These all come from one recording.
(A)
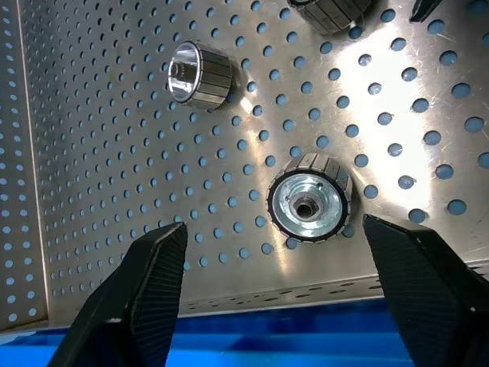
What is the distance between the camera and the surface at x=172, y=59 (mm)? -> 188 millimetres
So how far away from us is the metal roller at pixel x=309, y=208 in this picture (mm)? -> 139 millimetres
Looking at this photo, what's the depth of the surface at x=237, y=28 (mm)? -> 194 millimetres
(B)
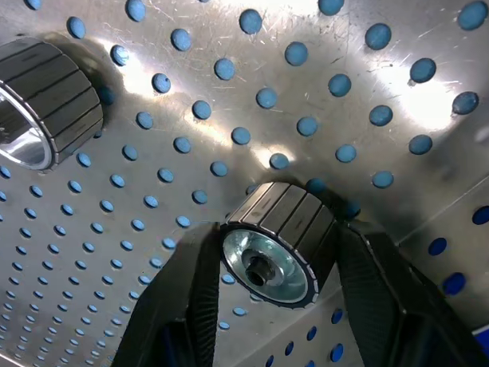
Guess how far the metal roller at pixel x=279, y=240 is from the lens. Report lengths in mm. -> 92 millimetres
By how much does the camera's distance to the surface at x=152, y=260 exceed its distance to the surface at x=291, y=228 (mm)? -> 50 millimetres
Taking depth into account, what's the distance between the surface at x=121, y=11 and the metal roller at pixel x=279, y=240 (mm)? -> 81 millimetres
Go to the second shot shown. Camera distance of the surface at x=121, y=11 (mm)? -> 91 millimetres
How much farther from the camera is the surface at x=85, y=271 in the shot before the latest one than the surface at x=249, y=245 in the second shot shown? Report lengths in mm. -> 172 millimetres
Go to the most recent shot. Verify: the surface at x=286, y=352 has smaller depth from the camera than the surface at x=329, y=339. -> No
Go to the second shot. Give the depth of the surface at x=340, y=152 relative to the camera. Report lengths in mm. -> 96 millimetres
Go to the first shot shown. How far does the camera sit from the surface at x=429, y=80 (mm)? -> 135 millimetres
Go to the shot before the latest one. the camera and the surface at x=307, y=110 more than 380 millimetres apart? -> No
